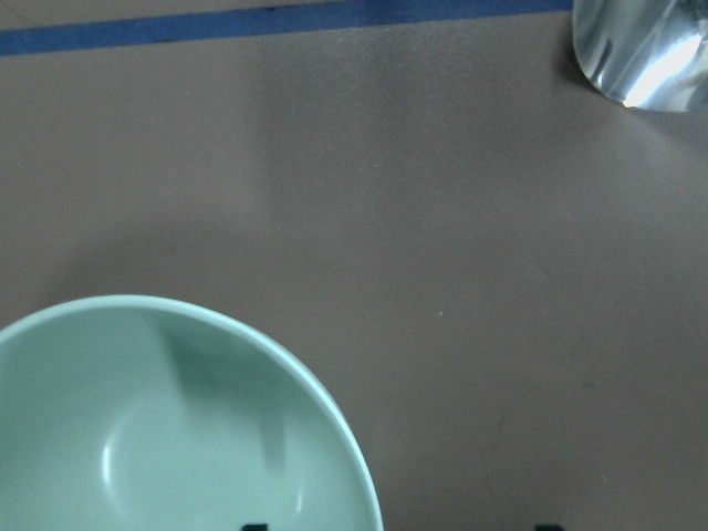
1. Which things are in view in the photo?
A pale green round dish, a shiny metallic object and a blue strip are visible on a brownish-grey surface.
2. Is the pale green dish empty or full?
It appears empty.
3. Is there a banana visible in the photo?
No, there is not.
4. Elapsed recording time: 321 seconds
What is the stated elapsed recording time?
321 seconds
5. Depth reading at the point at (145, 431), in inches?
7.3 inches.
